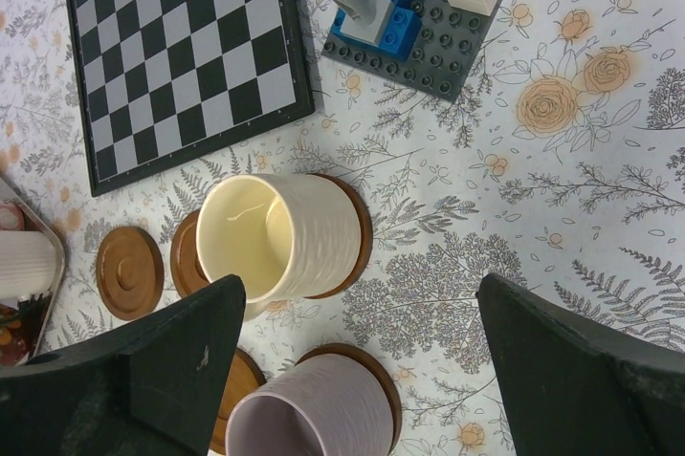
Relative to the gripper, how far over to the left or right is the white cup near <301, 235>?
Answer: 4.0 cm left, approximately.
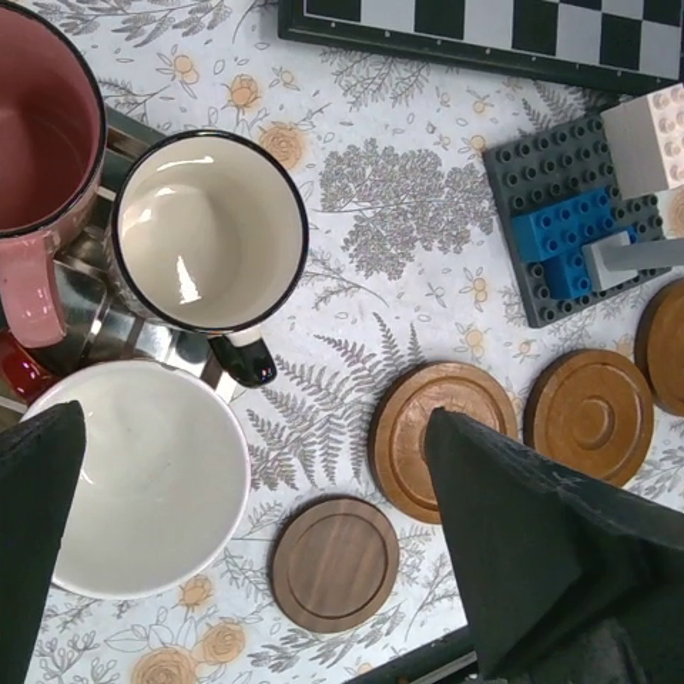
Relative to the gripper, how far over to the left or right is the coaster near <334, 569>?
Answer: 4.7 cm right, approximately.
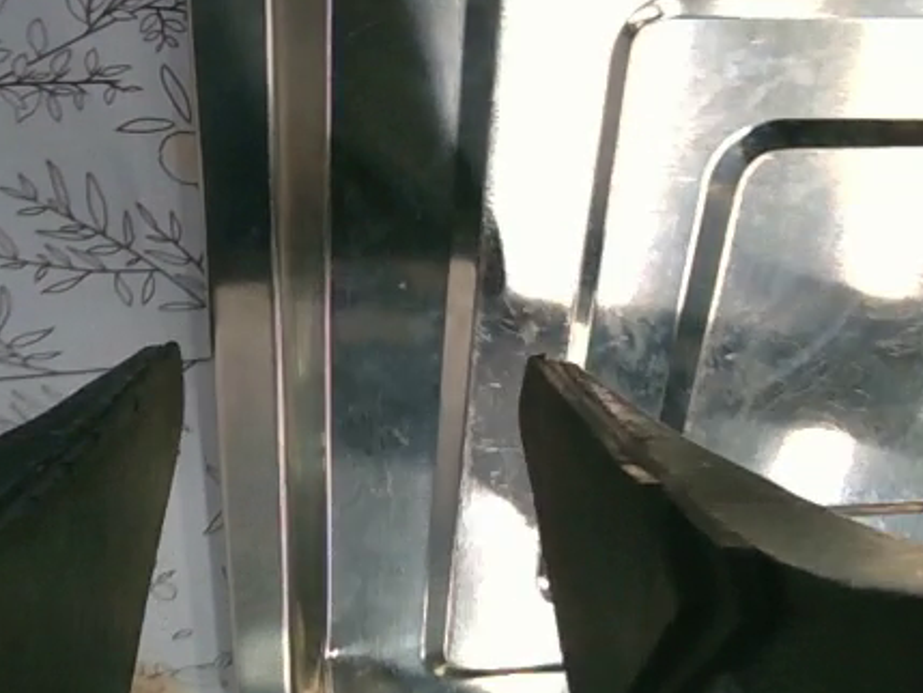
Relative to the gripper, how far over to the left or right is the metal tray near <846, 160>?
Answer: 8.5 cm right, approximately.
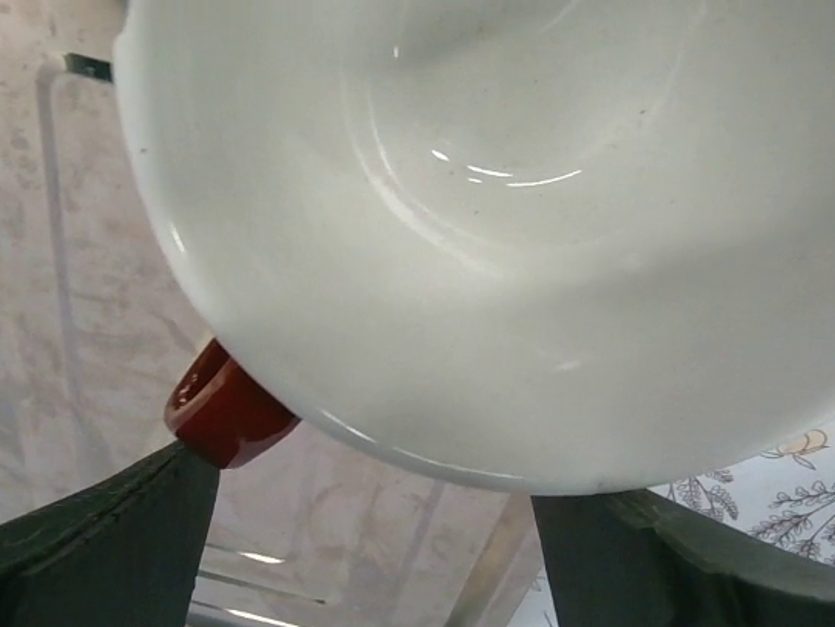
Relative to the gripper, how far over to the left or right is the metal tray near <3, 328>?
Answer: 12.3 cm left, approximately.
